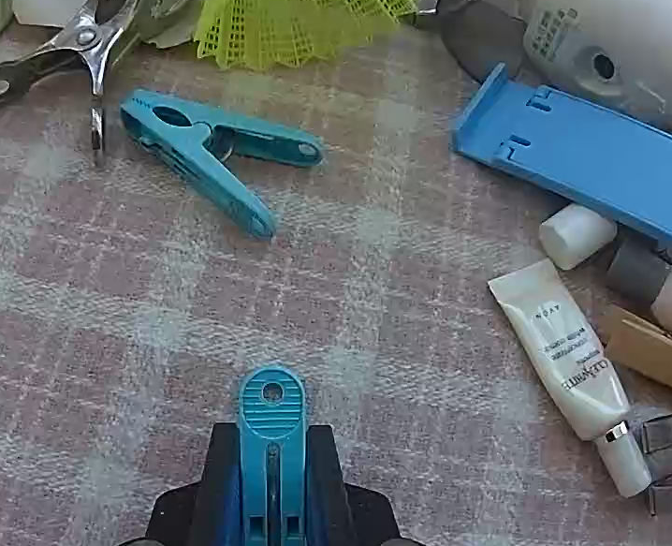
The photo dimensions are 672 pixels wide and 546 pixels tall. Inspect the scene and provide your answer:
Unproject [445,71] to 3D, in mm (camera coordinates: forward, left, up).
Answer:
(178, -37, 66)

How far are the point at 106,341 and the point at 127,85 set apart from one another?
0.08 m

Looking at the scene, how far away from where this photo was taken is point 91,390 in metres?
0.12

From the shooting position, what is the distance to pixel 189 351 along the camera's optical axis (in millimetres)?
129

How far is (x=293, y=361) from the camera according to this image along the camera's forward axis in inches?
5.24

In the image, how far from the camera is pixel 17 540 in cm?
10.5

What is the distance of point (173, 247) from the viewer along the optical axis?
0.14 meters

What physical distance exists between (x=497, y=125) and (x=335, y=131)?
1.94 inches

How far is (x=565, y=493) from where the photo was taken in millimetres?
131

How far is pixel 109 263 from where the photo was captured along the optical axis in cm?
13.4

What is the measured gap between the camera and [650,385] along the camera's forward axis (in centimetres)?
14.6

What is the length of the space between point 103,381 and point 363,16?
12.4 cm

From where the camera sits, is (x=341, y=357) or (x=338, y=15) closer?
(x=341, y=357)

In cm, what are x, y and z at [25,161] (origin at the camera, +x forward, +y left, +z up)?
(14.2, 8.6, 3.2)

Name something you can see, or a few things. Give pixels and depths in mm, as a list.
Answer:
- blue clothespin [270,406]: 116 mm

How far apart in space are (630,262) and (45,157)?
16.6cm

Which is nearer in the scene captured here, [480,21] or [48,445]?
[48,445]

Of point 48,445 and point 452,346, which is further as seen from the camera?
point 452,346
